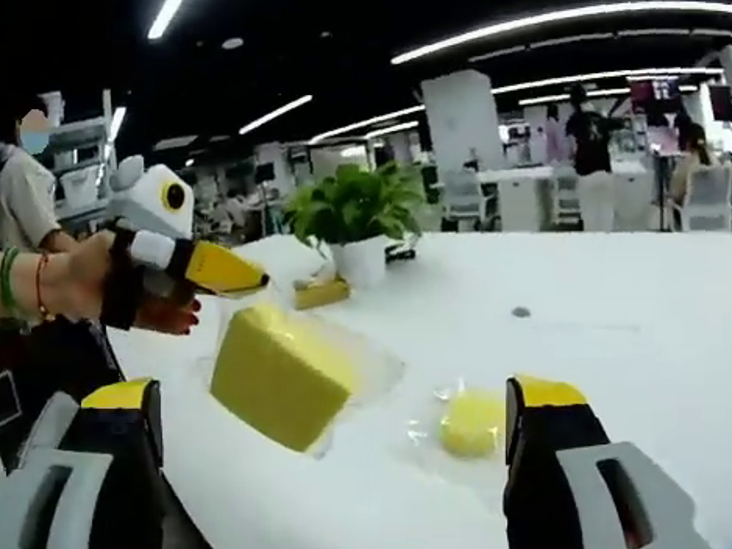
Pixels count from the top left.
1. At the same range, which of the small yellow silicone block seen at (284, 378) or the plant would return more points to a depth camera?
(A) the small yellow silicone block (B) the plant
(B)
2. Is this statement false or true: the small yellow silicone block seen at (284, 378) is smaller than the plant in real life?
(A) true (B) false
(A)
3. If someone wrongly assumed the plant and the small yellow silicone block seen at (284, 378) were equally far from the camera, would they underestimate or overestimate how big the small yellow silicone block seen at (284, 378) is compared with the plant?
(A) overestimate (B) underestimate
(A)
